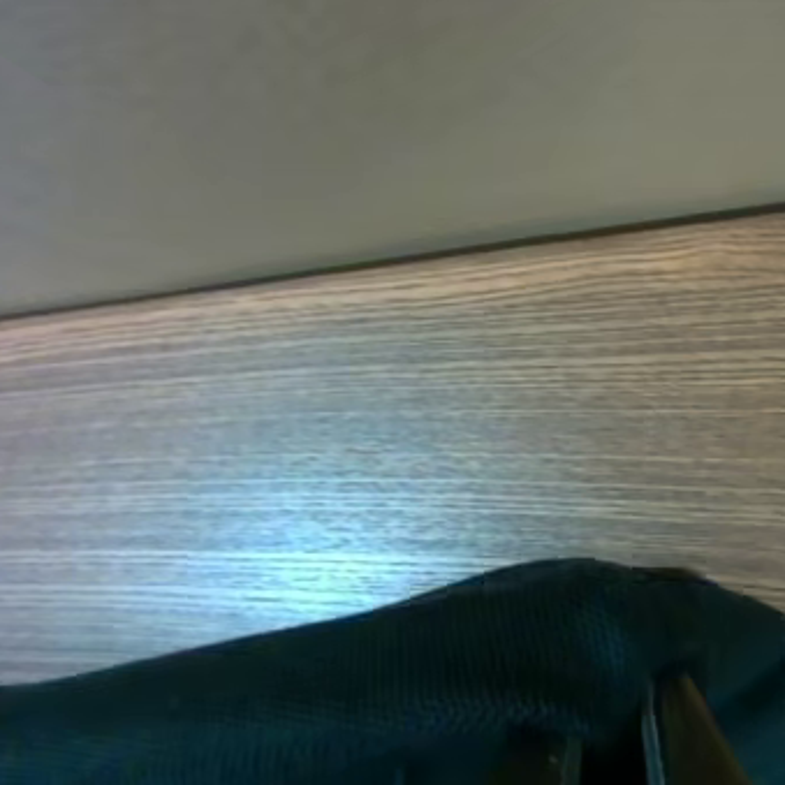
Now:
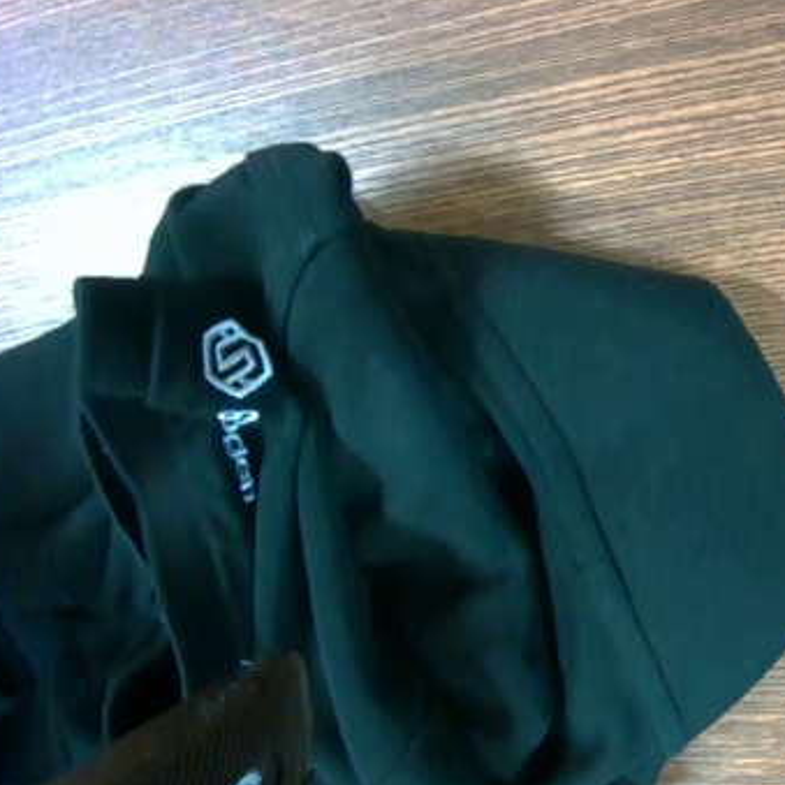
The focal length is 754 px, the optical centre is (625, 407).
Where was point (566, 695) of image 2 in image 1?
out of view
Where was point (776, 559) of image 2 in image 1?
out of view
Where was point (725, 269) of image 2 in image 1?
out of view
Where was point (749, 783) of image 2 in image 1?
out of view
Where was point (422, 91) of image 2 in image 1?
out of view
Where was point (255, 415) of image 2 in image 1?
out of view
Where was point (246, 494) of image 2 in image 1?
out of view
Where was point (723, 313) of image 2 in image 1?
out of view
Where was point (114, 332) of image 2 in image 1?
out of view
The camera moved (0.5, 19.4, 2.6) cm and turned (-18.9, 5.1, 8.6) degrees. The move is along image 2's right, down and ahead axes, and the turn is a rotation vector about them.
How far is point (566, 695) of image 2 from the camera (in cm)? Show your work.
Same point in image 1: out of view, so can't triangulate
Depth by eye ≈ 20.3 cm
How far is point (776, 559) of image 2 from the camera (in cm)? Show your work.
Same point in image 1: out of view, so can't triangulate
Depth by eye ≈ 20.0 cm
